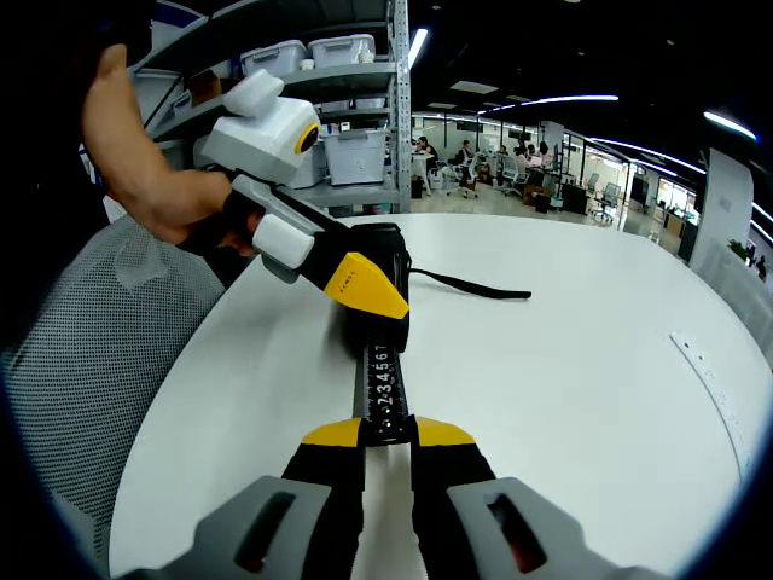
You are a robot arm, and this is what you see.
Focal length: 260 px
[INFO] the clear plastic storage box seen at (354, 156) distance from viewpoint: 100.8 cm
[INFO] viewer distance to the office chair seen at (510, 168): 421.1 cm
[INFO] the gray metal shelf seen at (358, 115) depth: 172.7 cm
